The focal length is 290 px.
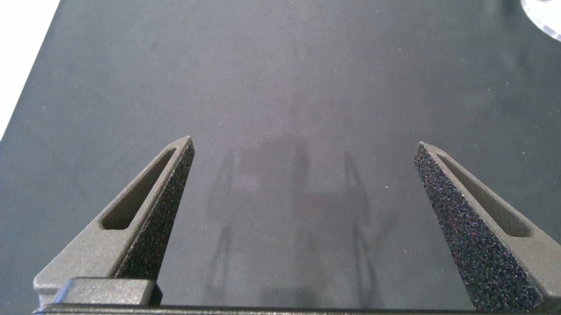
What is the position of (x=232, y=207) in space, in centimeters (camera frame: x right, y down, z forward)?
(-4.0, 4.3, 23.9)

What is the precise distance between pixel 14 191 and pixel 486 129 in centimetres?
43.2

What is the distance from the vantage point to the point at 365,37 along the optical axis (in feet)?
1.040

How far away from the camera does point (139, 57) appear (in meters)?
0.305

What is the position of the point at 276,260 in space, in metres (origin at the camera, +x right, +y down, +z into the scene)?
(-0.003, 0.081, 0.222)

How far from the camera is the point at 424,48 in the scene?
311 millimetres

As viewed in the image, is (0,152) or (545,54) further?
(545,54)

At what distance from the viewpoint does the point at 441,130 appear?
26.9 centimetres

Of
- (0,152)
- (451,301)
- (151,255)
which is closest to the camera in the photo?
(151,255)

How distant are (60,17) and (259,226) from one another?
1.125 ft

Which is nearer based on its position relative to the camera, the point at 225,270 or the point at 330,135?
the point at 225,270

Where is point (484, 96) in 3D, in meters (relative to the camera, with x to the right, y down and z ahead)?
(0.206, -0.061, 0.285)

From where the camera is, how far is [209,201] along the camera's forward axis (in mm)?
241

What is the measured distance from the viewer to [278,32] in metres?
0.320

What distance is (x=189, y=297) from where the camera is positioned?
0.692 feet

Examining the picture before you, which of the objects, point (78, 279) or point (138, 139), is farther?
point (138, 139)

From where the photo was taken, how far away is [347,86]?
0.290 metres

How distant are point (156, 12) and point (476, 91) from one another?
0.364 metres

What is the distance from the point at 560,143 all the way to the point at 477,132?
75 mm

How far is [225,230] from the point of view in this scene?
231 mm

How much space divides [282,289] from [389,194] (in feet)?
0.386

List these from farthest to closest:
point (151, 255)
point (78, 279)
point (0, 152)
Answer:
point (0, 152), point (151, 255), point (78, 279)

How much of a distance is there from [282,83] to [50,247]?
24.7 centimetres
